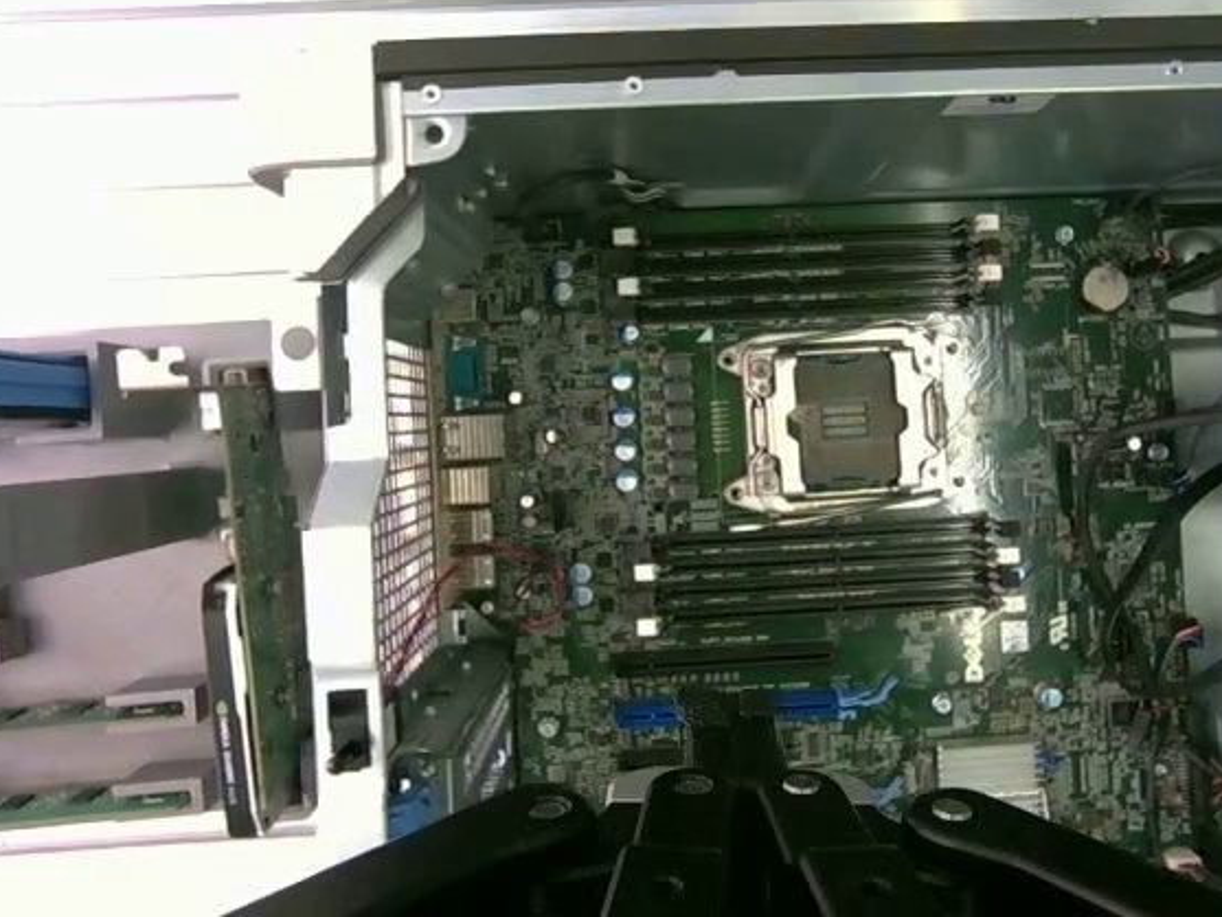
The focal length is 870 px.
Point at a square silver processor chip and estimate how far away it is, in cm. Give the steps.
Position in the image: (845, 406)
Opposite edges: (747, 426), (941, 408)
Apparent size = √((941 - 747)² + (426 - 408)²) = 195 px
True size ≈ 8.2 cm
Distance = focal length · true size / apparent size = 870 · 8.2 / 195 = 36.6 cm
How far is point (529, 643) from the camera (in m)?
0.358
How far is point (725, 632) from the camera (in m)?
0.359
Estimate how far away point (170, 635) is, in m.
0.363
